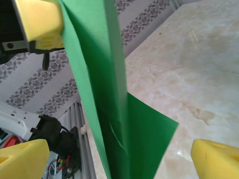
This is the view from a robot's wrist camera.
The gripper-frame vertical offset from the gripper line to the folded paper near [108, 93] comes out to 3 centimeters up.
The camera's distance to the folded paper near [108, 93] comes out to 9 centimeters.
